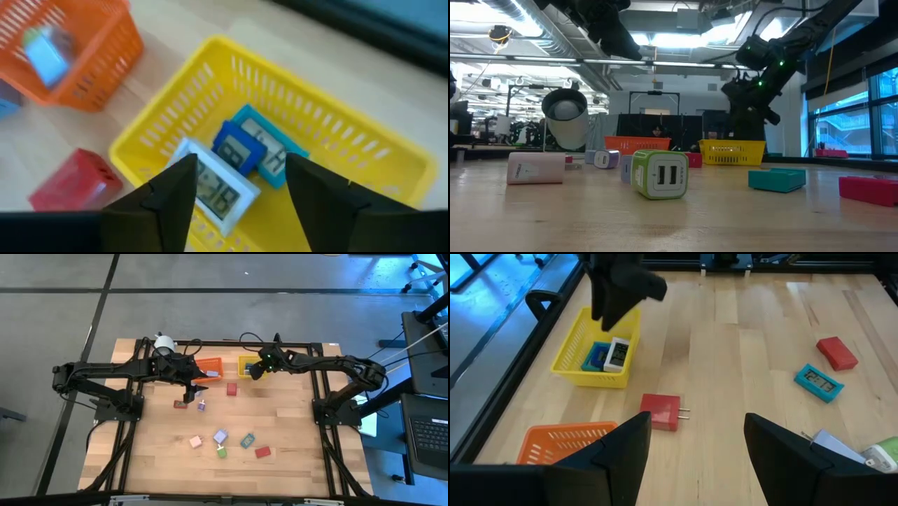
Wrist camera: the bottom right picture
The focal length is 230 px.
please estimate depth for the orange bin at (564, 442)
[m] 0.301
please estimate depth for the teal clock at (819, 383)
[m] 0.350
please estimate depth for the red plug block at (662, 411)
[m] 0.320
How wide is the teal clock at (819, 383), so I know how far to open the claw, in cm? 3.7
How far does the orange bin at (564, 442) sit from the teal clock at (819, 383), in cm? 38.4
